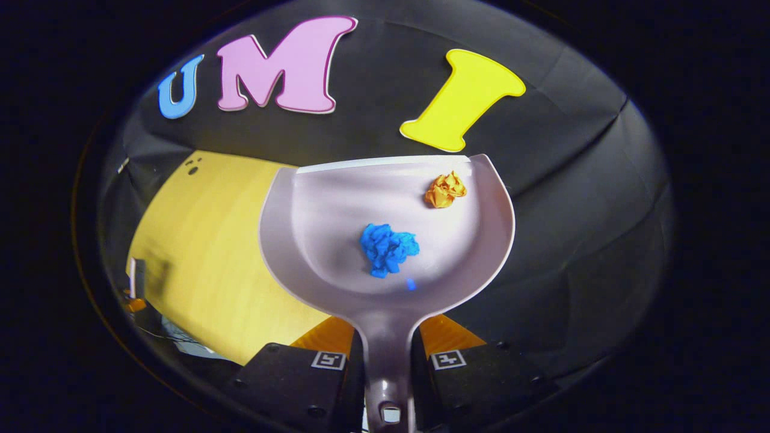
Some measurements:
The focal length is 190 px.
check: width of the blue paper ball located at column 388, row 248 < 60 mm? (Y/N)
Y.

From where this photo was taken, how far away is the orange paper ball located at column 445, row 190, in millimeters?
158 mm.

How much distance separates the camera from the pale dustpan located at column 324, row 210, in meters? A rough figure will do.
Roughly 0.16 m from the viewpoint.

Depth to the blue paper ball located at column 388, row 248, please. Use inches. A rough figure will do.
Roughly 6 in.

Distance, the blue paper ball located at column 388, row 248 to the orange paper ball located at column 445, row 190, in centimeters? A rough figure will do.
Estimated: 7 cm.

